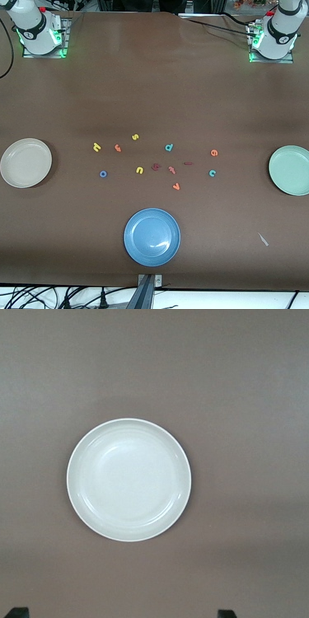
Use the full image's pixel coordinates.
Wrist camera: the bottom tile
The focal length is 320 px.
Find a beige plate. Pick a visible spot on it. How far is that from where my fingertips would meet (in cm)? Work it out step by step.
Where the fingertips would meet: pixel (126, 616), depth ≈ 16.4 cm
Beige plate: pixel (128, 479), depth ≈ 52.8 cm
Forward = object depth - fingertip depth = 52.8 - 16.4 = 36.4 cm
Right of the fingertips ≈ -1.9 cm
Down from the fingertips ≈ -9.5 cm
Straight-line distance = sqrt(forward^2 + right^2 + down^2) = sqrt(36.4^2 + (-1.9)^2 + (-9.5)^2) = 37.7 cm
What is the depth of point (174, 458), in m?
0.513
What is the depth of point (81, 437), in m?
0.521
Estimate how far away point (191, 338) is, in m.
0.489
